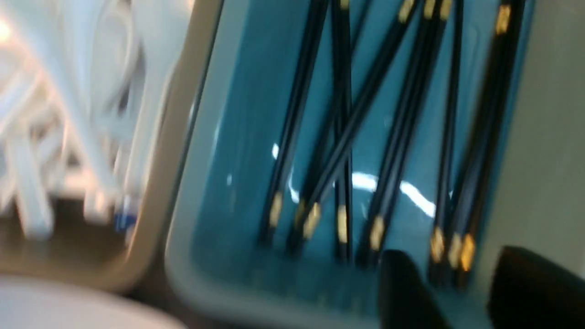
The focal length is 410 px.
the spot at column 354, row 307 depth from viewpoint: 22.1 centimeters
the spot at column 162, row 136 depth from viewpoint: 21.7 centimeters
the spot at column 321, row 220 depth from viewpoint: 28.9 centimeters
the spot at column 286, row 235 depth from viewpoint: 28.9 centimeters
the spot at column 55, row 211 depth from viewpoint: 24.6 centimeters
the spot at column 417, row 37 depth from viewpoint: 29.3 centimeters
